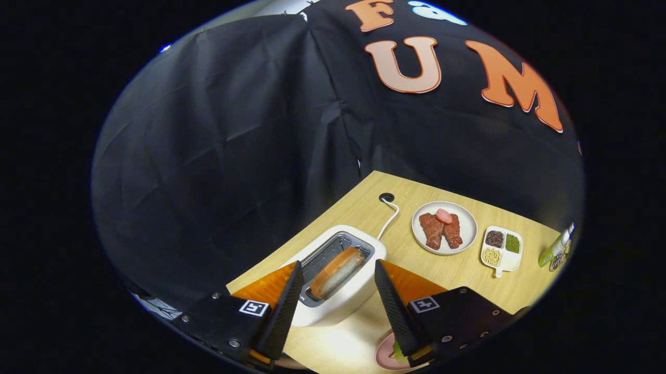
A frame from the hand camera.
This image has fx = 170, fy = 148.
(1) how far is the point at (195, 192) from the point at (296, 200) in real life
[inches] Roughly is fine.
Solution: roughly 21 inches
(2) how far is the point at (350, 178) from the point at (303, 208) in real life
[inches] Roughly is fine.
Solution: roughly 15 inches
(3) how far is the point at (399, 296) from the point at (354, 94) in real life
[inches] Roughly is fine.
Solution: roughly 38 inches
